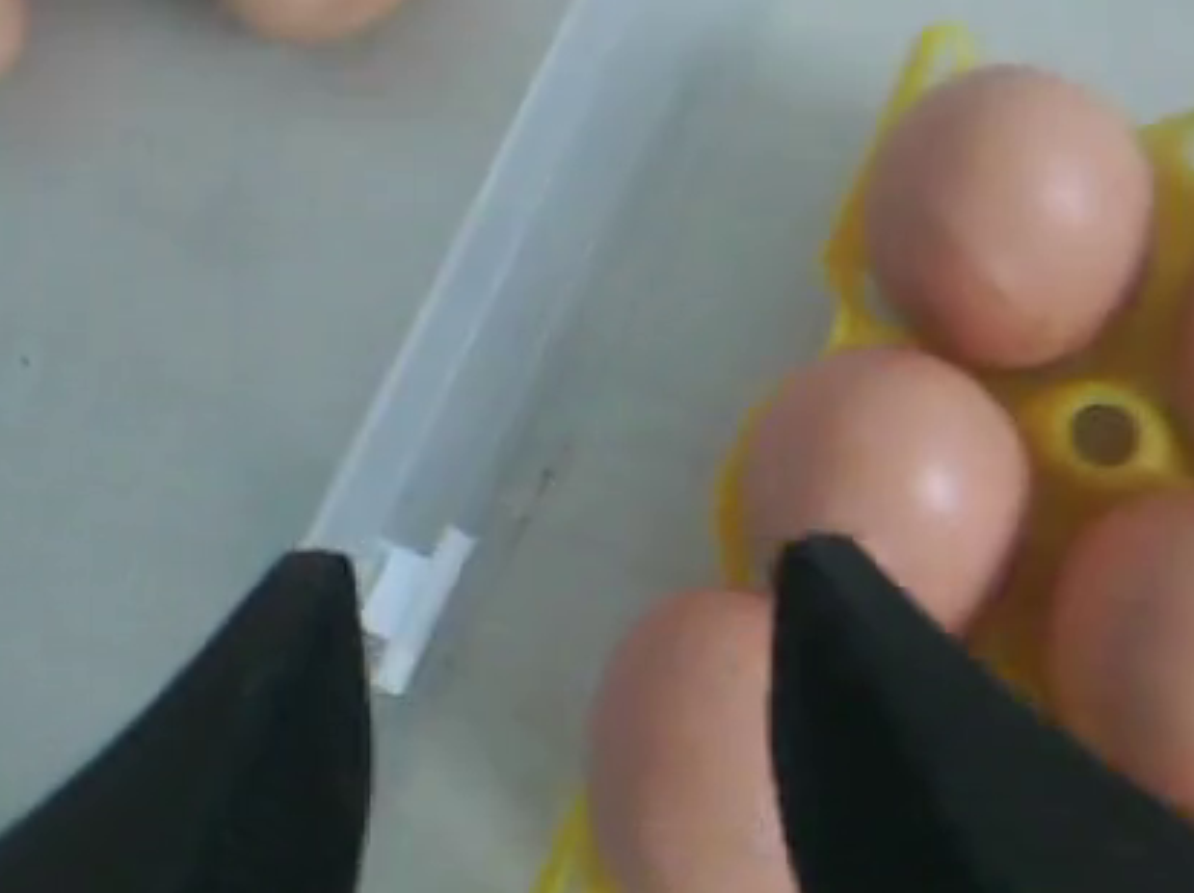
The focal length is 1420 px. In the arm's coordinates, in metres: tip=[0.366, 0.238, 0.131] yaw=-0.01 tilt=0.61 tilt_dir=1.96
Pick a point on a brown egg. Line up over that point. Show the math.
Brown egg: at (1010, 192)
Spot straight below the gripper: (702, 611)
Offset right in the image ~ 0.043 m
Offset up in the image ~ 0.058 m
Image right, in the arm's axes = (cos(yaw), sin(yaw)) = (cos(-0.01), sin(-0.01)) = (1.000, -0.010)
Image up, in the arm's axes = (-sin(yaw), cos(yaw)) = (0.010, 1.000)
Move = offset right * image right + offset up * image up = 0.043 * (1.000, -0.010) + 0.058 * (0.010, 1.000) = (0.044, 0.058) m
New position = tip + move = (0.366, 0.238) + (0.044, 0.058) = (0.410, 0.296) m
Length of the move = sqrt(0.044**2 + 0.058**2) = 0.073 m
Lined up already (within 0.02 m)? 0.073 >= 0.02, so no
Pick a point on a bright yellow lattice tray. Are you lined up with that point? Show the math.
Bright yellow lattice tray: at (1094, 423)
Spot straight below the gripper: (702, 611)
Offset right in the image ~ 0.055 m
Offset up in the image ~ 0.028 m
Image right, in the arm's axes = (cos(yaw), sin(yaw)) = (cos(-0.01), sin(-0.01)) = (1.000, -0.010)
Image up, in the arm's axes = (-sin(yaw), cos(yaw)) = (0.010, 1.000)
Move = offset right * image right + offset up * image up = 0.055 * (1.000, -0.010) + 0.028 * (0.010, 1.000) = (0.055, 0.027) m
New position = tip + move = (0.366, 0.238) + (0.055, 0.027) = (0.421, 0.265) m
Length of the move = sqrt(0.055**2 + 0.027**2) = 0.061 m
Lined up (within 0.02 m)? 0.061 >= 0.02, so no
